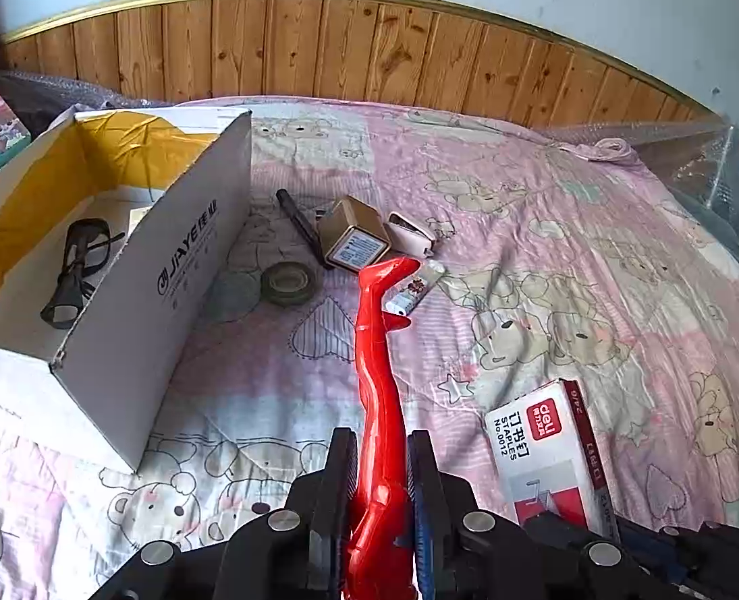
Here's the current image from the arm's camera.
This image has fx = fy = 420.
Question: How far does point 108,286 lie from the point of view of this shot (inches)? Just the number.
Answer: 6.9

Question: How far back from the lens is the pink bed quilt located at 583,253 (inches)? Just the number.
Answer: 18.1

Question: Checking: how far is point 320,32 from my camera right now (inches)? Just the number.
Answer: 22.6

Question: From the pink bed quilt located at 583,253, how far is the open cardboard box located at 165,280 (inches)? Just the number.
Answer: 17.8

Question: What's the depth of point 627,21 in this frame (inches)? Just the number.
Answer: 21.5

